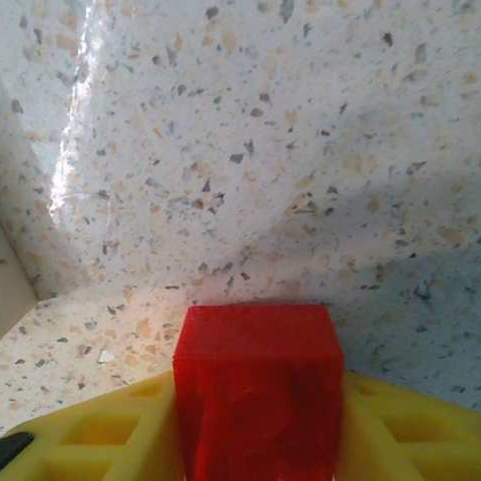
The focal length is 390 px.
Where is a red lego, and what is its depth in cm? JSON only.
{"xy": [258, 368], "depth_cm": 7.4}
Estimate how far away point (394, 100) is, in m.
0.078
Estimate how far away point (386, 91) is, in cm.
7.8
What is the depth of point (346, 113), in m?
0.079
